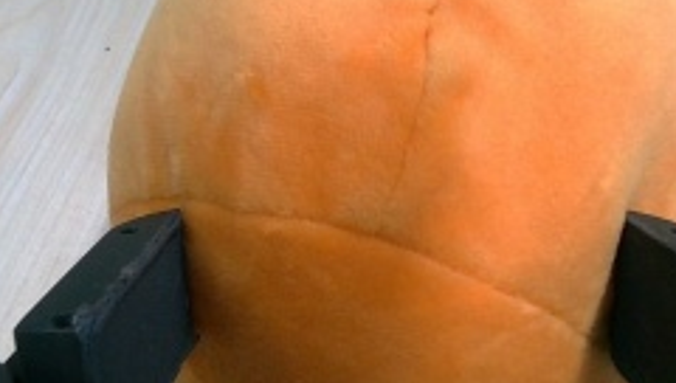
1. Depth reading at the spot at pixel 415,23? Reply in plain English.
The camera depth at the spot at pixel 415,23 is 0.078 metres.
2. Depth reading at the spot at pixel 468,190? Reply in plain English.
The spot at pixel 468,190 is at a depth of 0.075 metres.
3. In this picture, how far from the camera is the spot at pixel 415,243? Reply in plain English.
Looking through the camera, the spot at pixel 415,243 is about 0.076 metres away.
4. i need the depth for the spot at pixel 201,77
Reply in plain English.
The spot at pixel 201,77 appears at a camera distance of 0.084 metres.
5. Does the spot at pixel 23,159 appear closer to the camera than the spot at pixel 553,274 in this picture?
no
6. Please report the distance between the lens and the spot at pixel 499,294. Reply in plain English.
The camera sees the spot at pixel 499,294 at a depth of 0.076 metres.
